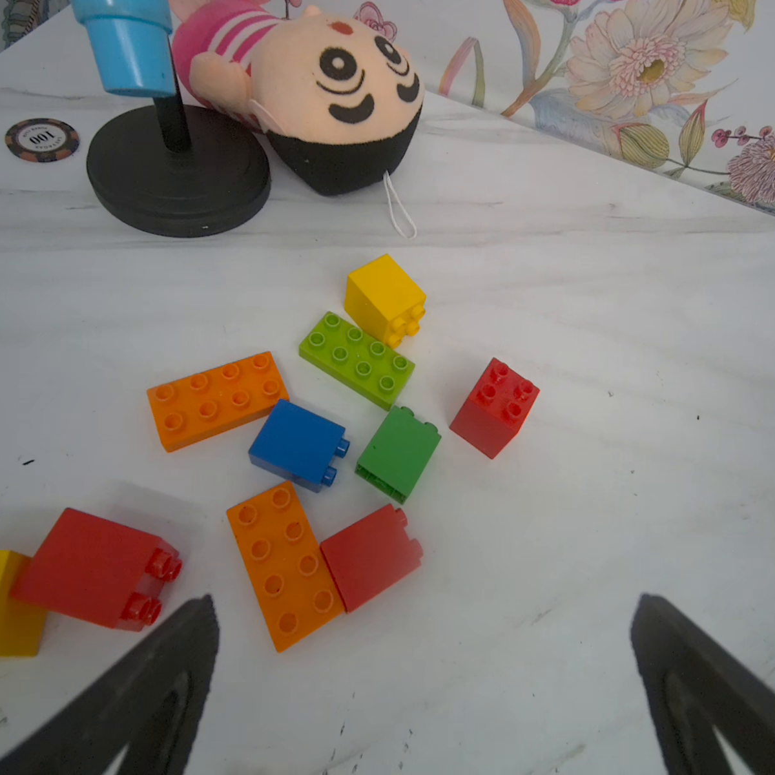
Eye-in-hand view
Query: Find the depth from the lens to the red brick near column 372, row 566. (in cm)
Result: about 20.1 centimetres
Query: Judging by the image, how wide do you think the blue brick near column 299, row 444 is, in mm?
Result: about 38 millimetres
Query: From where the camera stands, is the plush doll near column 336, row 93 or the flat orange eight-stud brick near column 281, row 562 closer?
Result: the flat orange eight-stud brick
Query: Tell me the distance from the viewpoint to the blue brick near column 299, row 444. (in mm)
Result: about 219 millimetres
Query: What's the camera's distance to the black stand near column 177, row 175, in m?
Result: about 0.281 metres
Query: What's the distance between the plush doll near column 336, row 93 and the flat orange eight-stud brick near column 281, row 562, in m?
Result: about 0.243 metres
